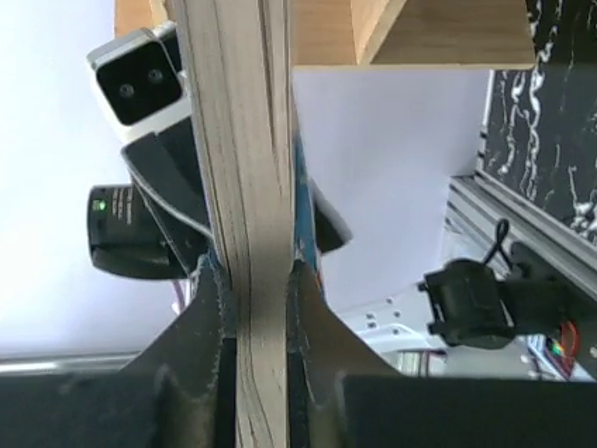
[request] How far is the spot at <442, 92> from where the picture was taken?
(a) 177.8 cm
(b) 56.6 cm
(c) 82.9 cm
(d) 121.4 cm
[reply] (c) 82.9 cm
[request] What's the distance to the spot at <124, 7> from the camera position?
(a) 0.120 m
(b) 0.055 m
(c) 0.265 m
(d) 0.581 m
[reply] (d) 0.581 m
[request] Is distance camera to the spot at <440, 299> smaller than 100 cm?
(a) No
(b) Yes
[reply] (b) Yes
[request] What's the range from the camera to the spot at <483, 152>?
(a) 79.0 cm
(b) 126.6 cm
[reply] (a) 79.0 cm
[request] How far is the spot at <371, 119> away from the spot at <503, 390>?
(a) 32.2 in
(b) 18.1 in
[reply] (a) 32.2 in
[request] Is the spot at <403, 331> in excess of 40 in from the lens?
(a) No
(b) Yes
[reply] (a) No
